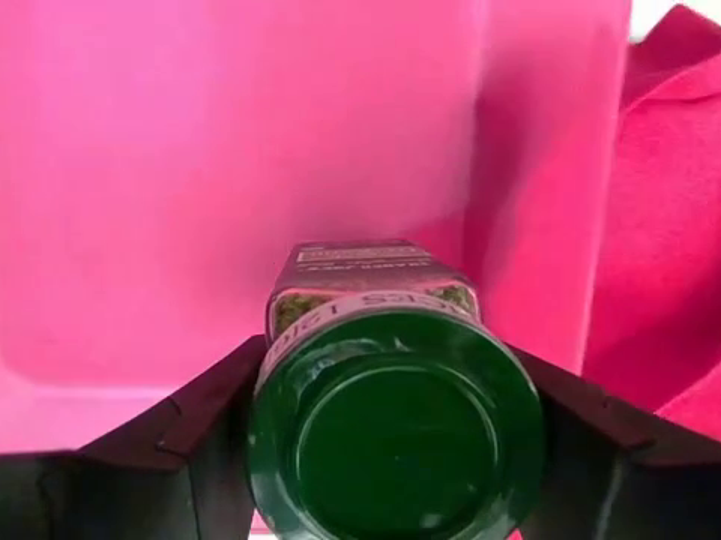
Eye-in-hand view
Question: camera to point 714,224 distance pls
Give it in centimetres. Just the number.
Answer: 17.1

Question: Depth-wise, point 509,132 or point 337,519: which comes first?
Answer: point 337,519

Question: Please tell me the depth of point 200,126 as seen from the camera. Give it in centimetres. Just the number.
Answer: 16.4

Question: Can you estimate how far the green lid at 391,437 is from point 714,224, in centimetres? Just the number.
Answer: 15.6

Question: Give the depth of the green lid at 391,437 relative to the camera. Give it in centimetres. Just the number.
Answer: 7.1

